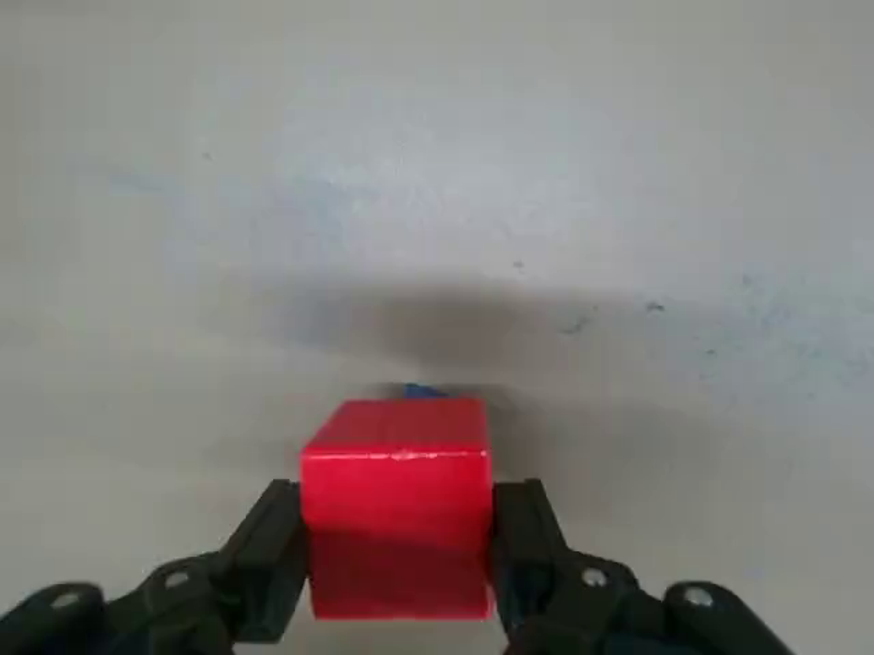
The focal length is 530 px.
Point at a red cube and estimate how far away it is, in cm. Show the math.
Pixel: (396, 471)
Edges: (302, 508), (490, 508)
Size in the image = 490 - 302 = 188 px
True size ~ 4.6 cm
Depth = focal length * true size / size in the image = 530 * 4.6 / 188 = 13.0 cm
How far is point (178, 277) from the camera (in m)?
0.233
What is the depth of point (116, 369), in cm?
24.1
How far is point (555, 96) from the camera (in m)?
0.216
